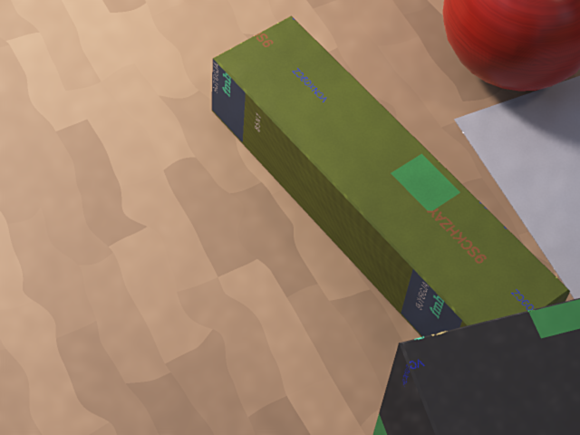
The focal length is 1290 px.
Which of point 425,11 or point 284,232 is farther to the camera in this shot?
point 425,11

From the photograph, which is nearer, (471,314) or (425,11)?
(471,314)

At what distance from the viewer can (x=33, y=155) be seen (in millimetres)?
574

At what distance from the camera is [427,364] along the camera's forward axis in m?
0.352

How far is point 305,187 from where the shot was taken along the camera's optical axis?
55.3 centimetres

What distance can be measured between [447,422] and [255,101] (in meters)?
0.240

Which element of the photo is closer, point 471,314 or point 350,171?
point 471,314

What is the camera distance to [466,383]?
0.350m

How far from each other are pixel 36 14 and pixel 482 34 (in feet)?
0.702

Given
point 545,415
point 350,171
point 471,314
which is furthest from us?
point 350,171

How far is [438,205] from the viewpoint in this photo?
1.728 feet

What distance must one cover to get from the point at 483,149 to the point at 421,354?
25.3cm

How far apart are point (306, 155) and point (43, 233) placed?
0.118m

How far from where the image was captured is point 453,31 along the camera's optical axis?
0.585 m

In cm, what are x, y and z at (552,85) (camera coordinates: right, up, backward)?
(12.1, 6.1, -59.7)

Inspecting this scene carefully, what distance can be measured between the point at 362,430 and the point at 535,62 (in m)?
0.183

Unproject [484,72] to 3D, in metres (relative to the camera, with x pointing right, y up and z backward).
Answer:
(0.088, 0.066, -0.585)

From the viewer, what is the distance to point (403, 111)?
0.602 m

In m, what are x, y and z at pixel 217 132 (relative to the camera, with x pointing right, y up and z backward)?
(-0.033, 0.039, -0.588)

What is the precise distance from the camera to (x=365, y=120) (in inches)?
21.61

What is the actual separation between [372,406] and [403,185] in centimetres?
9.1

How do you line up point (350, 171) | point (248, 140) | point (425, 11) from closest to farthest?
point (350, 171), point (248, 140), point (425, 11)

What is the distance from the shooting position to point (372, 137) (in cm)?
54.4
